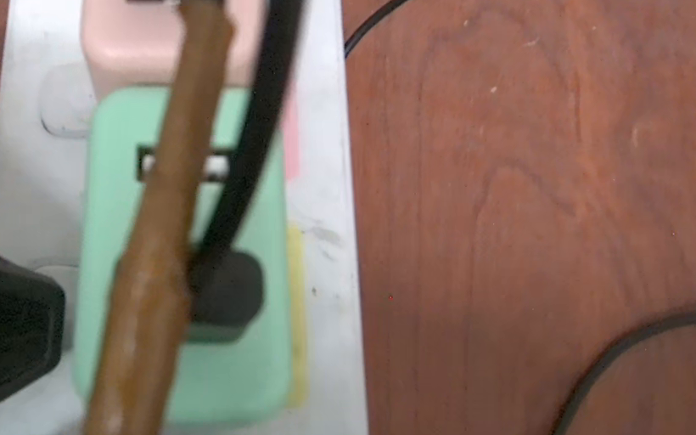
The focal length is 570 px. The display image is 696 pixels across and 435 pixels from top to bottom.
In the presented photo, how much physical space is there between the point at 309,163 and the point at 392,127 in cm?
3.6

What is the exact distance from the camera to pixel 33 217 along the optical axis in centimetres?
11.8

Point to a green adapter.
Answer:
[120, 208]

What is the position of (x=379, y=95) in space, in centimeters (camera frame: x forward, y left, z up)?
(16.2, -0.7, 3.1)

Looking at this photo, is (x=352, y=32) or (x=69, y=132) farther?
(x=352, y=32)

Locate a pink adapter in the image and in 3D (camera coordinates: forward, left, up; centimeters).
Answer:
(120, 32), at (8.7, 3.7, 2.8)

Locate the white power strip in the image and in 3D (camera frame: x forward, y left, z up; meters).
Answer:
(337, 286), at (0.126, 0.003, -0.014)

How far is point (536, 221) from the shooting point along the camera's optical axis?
0.532 ft

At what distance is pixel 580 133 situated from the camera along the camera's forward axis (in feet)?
0.566

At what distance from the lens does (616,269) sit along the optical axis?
163mm

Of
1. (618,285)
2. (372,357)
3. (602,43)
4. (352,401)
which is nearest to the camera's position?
(352,401)

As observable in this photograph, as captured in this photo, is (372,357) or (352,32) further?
(352,32)

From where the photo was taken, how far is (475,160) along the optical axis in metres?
0.163

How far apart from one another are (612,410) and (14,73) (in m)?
0.159

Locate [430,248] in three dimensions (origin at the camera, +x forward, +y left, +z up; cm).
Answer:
(15.3, -1.8, -0.7)

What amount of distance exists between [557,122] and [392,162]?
0.045 metres

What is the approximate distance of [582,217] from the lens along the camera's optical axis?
0.542 feet

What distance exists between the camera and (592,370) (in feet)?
0.501

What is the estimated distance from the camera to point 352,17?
0.550ft
